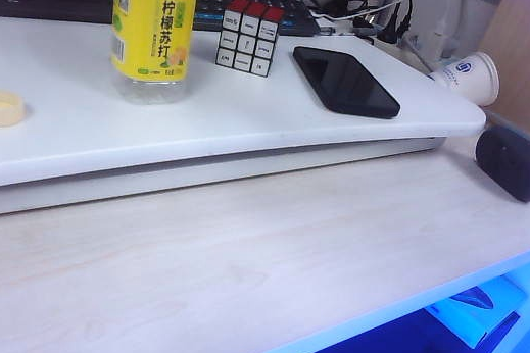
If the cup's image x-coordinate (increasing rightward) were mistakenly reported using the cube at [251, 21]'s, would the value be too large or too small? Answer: Too small
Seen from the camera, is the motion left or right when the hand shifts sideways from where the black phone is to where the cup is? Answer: Right
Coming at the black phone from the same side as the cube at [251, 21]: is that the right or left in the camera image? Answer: Left
